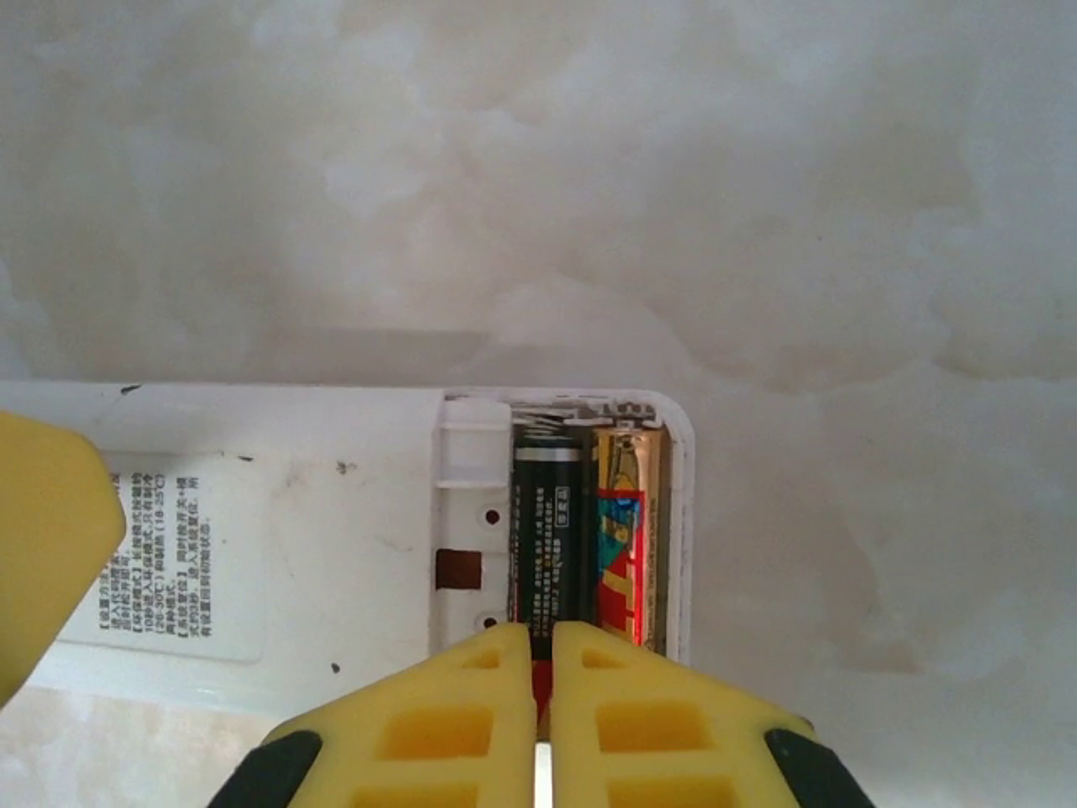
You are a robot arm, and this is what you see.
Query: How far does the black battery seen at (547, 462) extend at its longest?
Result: about 1.2 inches
